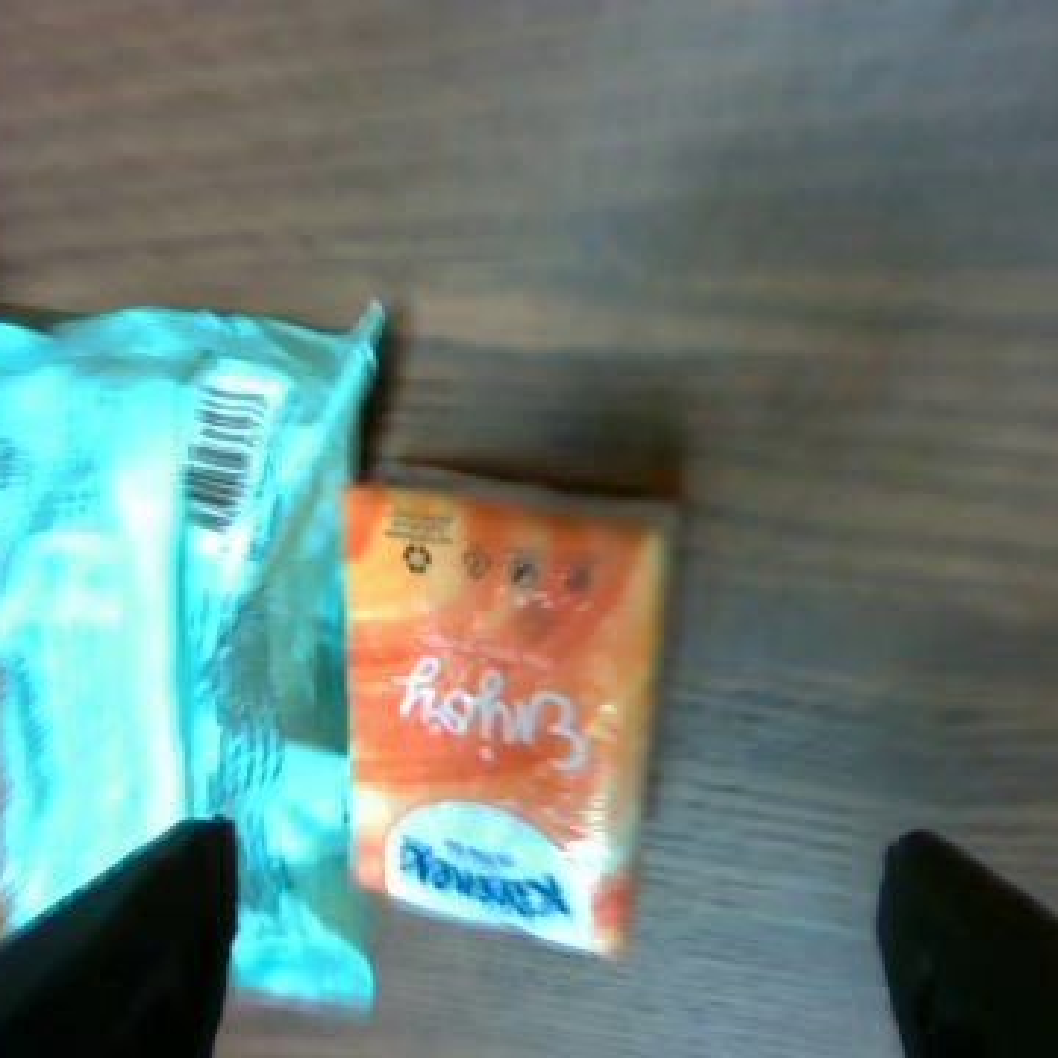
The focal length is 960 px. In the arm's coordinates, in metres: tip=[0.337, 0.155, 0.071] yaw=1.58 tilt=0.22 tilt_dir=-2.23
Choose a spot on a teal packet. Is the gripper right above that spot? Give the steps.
Teal packet: pixel (148, 427)
Going straight down, the gripper lands at: (620, 665)
Gap right in the image ≈ -0.079 m
Gap up in the image ≈ 0.031 m
Image right, in the arm's axes = (cos(yaw), sin(yaw)) = (cos(1.58), sin(1.58)) = (-0.009, 1.000)
Image up, in the arm's axes = (-sin(yaw), cos(yaw)) = (-1.000, -0.009)
Move = gap right × image right + gap up × image up = -0.079 × (-0.009, 1.000) + 0.031 × (-1.000, -0.009) = (-0.030, -0.079) m
Target = tip + move = (0.337, 0.155) + (-0.030, -0.079) = (0.307, 0.076) m
Length of the move = √((-0.030)² + (-0.079)²) = 0.085 m
Lined up (within 0.02 m)? 0.085 ≥ 0.02, so no
